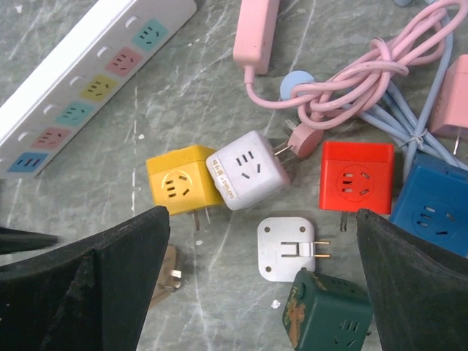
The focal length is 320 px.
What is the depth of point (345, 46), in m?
0.330
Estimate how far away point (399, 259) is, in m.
0.096
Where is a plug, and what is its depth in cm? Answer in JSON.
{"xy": [447, 200], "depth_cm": 22.7}
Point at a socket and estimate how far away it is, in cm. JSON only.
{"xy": [126, 27], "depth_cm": 31.3}
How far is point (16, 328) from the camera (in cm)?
6.2
